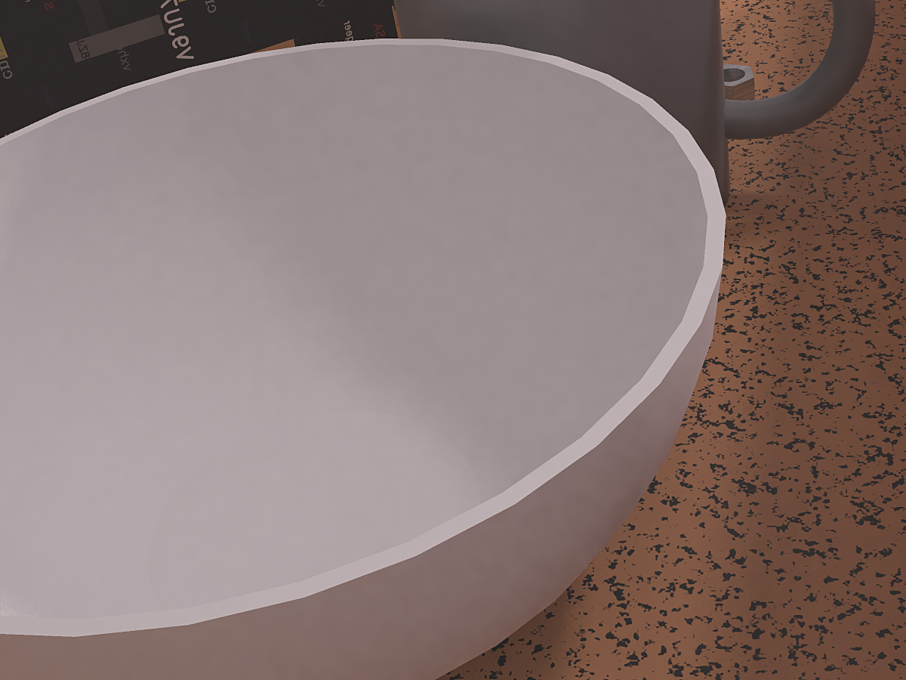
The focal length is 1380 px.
Query: The bowl @ 336,357: less than 20 cm from camera? Yes or no?
Result: no
Query: Can you estimate how far the bowl @ 336,357 is from point 10,316 in cm?
Result: 7.3
Query: Which sits further from the lens, point 331,30 or point 10,316?
Result: point 331,30
Query: Can you tell how far point 793,26 is from the camera in cm?
Result: 43.9
Query: Please report the distance between the lens and point 528,276. Answer in cm.
Result: 30.5
Query: I'd like the distance from the camera to point 765,648. Answer in cm.
Result: 24.6
